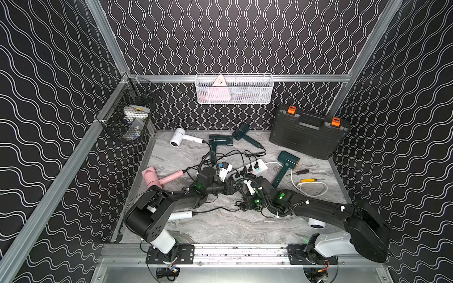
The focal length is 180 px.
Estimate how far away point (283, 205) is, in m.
0.589
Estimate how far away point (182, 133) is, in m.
1.148
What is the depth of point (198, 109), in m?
1.145
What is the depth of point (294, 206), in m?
0.566
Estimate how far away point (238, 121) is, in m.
1.205
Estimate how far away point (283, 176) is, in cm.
98.5
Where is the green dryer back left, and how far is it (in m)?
(214, 139), 1.103 m
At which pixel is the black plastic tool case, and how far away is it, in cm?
(319, 136), 94.7 cm
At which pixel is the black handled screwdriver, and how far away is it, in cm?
(305, 171), 102.1 cm
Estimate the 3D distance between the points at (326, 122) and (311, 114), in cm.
8.1
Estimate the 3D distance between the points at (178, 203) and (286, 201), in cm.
35.5
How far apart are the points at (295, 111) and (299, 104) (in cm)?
21.9
